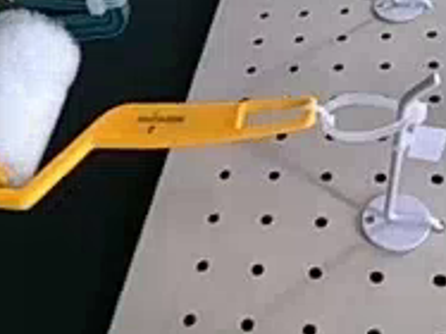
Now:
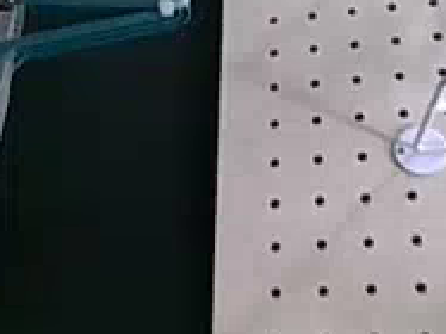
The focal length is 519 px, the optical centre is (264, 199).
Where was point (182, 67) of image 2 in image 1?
hidden
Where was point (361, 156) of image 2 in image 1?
[320, 221]
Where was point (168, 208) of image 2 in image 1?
[84, 261]
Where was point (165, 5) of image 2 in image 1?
[94, 2]
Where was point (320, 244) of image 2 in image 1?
[246, 324]
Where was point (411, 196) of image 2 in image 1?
[375, 277]
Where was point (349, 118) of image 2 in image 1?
[313, 177]
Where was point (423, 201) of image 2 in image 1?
[390, 285]
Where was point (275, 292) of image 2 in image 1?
out of view
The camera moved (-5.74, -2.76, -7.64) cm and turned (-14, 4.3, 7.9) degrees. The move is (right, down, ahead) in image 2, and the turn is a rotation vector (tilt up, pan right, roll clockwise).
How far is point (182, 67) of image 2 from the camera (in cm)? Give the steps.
In image 1: hidden, so can't triangulate
Depth ≈ 40.8 cm
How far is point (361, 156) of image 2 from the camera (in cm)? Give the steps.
In image 1: (320, 221)
Lens distortion: small
With the camera's turn undone = (320, 221) rotated by (14, -4.3, -7.9) degrees = (275, 88)
Disparity in x = 275 - 361 = -86 px
Pixels from centre = 275 - 264 = 11 px
Depth = (focal length × move right - pixels from centre × move ahead) / disparity = (519 × (-5.74) - 11 × (-7.64)) / (-86) = (-2979.06 - (-84.04)) / (-86) = -2895.02 / (-86) = 33.7 cm
